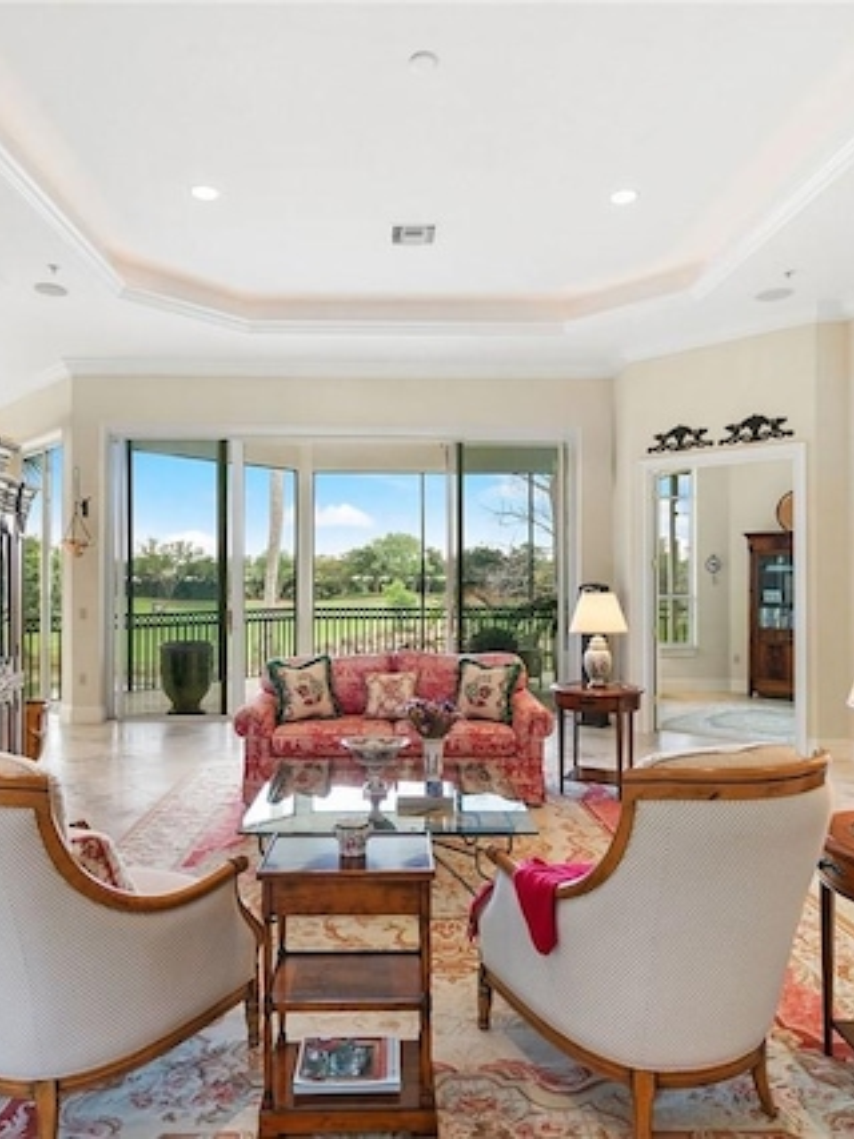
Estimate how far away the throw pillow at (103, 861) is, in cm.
208.6
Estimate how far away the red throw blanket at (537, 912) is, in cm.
204.3
